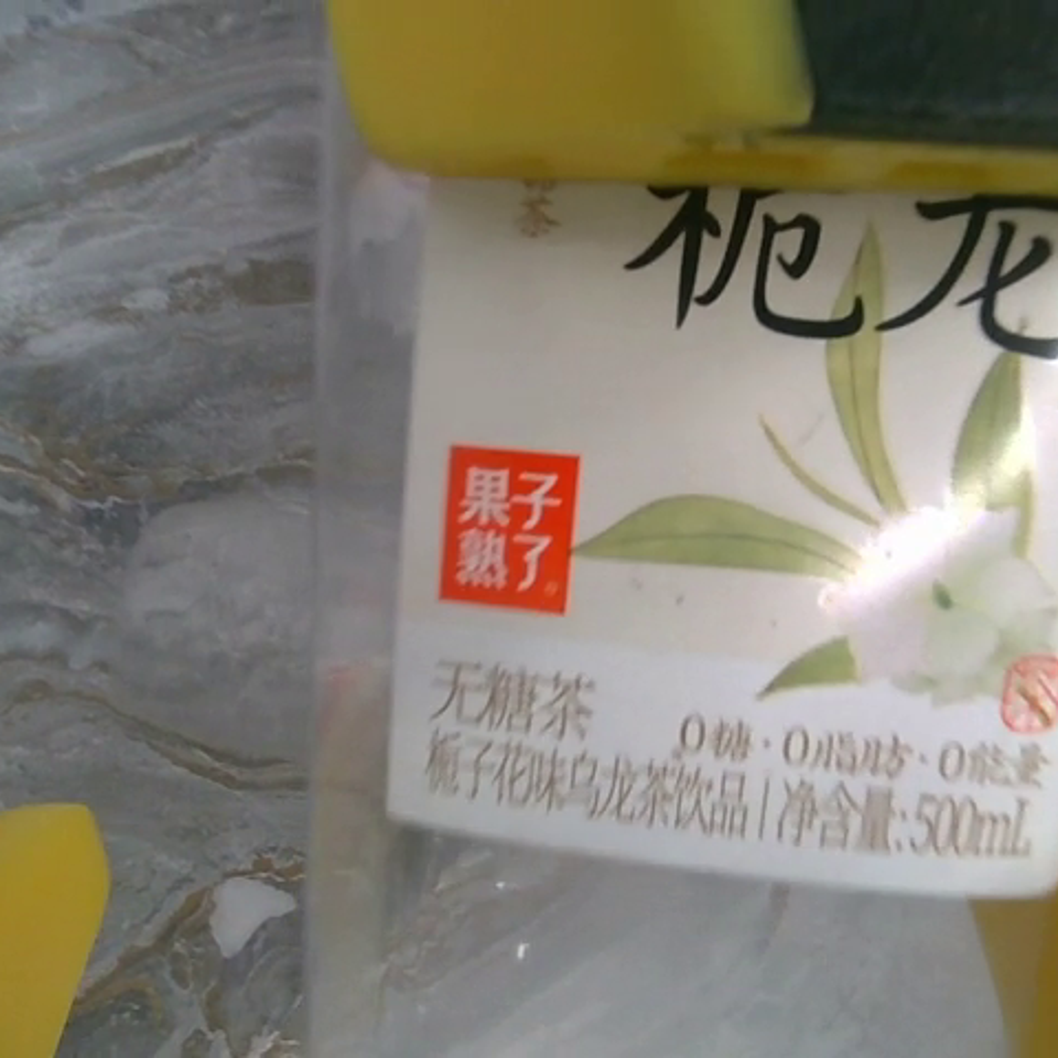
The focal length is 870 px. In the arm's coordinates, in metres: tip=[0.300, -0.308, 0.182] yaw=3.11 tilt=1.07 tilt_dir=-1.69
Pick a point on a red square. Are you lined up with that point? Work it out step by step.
Red square: at (510, 527)
Going straight down, the gripper lands at: (532, 855)
Offset right in the picture: about -0.009 m
Offset up in the picture: about 0.016 m
Picture right, in the arm's axes = (cos(yaw), sin(yaw)) = (cos(3.11), sin(3.11)) = (-1.000, 0.032)
Picture up, in the arm's axes = (-sin(yaw), cos(yaw)) = (-0.032, -1.000)
Move = offset right * picture right + offset up * picture up = -0.009 * (-1.000, 0.032) + 0.016 * (-0.032, -1.000) = (0.008, -0.016) m
Target = tip + move = (0.300, -0.308) + (0.008, -0.016) = (0.308, -0.324) m
Length of the move = sqrt(0.008^2 + (-0.016)^2) = 0.018 m
Lined up (within 0.02 m)? 0.018 < 0.02, so yes
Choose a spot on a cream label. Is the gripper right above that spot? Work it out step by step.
Cream label: at (774, 730)
Going straight down, the gripper lands at: (532, 855)
Offset right in the picture: about 0.013 m
Offset up in the picture: about 0.001 m
Picture right, in the arm's axes = (cos(yaw), sin(yaw)) = (cos(3.11), sin(3.11)) = (-1.000, 0.032)
Picture up, in the arm's axes = (-sin(yaw), cos(yaw)) = (-0.032, -1.000)
Move = offset right * picture right + offset up * picture up = 0.013 * (-1.000, 0.032) + 0.001 * (-0.032, -1.000) = (-0.013, -0.001) m
Target = tip + move = (0.300, -0.308) + (-0.013, -0.001) = (0.287, -0.309) m
Length of the move = sqrt((-0.013)^2 + (-0.001)^2) = 0.013 m
Lined up (within 0.02 m)? 0.013 < 0.02, so yes
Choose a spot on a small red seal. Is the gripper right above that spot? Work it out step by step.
Small red seal: at (1037, 697)
Going straight down, the gripper lands at: (532, 855)
Offset right in the picture: about 0.033 m
Offset up in the picture: about 0.003 m
Picture right, in the arm's axes = (cos(yaw), sin(yaw)) = (cos(3.11), sin(3.11)) = (-1.000, 0.032)
Picture up, in the arm's axes = (-sin(yaw), cos(yaw)) = (-0.032, -1.000)
Move = offset right * picture right + offset up * picture up = 0.033 * (-1.000, 0.032) + 0.003 * (-0.032, -1.000) = (-0.033, -0.002) m
Target = tip + move = (0.300, -0.308) + (-0.033, -0.002) = (0.267, -0.310) m
Length of the move = sqrt((-0.033)^2 + (-0.002)^2) = 0.033 m
Lined up (within 0.02 m)? 0.033 >= 0.02, so no
